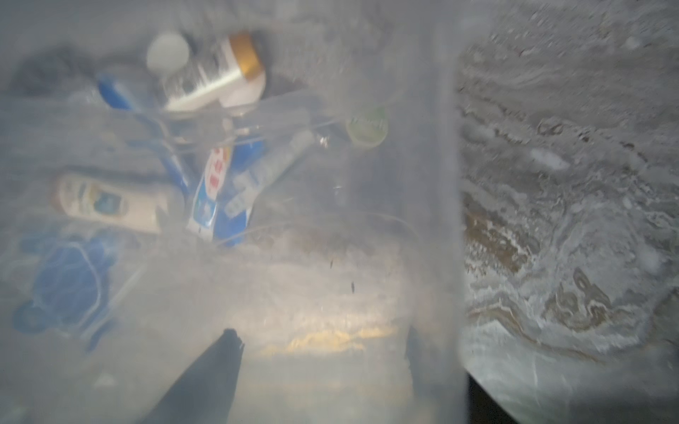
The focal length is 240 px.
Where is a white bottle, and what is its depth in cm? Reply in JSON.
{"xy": [135, 206], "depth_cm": 21.8}
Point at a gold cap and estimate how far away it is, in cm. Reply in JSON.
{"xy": [251, 66], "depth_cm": 22.0}
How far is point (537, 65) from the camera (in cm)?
21.5
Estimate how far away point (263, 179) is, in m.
0.22
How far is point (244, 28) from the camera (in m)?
0.23
